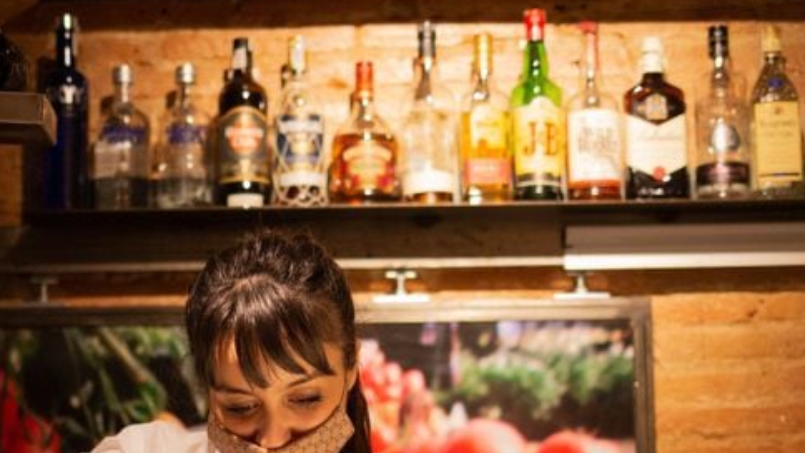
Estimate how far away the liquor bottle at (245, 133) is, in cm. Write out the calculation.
Edge pixels: (242, 37), (241, 208)
Physical span ≈ 34.1 cm
Apparent span = √((242 - 241)² + (208 - 37)²) = 171 px
Focal length ≈ 1470 px
Distance from the camera = focal length × physical span / apparent span = 1470 × 34.1 / 171 = 293.1 cm
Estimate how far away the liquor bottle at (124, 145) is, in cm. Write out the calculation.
Edge pixels: (121, 62), (121, 210)
Physical span ≈ 30.2 cm
Apparent span = 210 - 62 = 148 px
Distance from the camera = focal length × physical span / apparent span = 1470 × 30.2 / 148 = 300.0 cm
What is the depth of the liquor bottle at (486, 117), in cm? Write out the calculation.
Edge pixels: (486, 33), (486, 204)
Physical span ≈ 33.9 cm
Apparent span = 204 - 33 = 171 px
Distance from the camera = focal length × physical span / apparent span = 1470 × 33.9 / 171 = 291.4 cm
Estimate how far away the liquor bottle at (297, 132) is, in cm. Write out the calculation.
Edge pixels: (300, 36), (300, 207)
Physical span ≈ 34.0 cm
Apparent span = 207 - 36 = 171 px
Distance from the camera = focal length × physical span / apparent span = 1470 × 34.0 / 171 = 292.3 cm
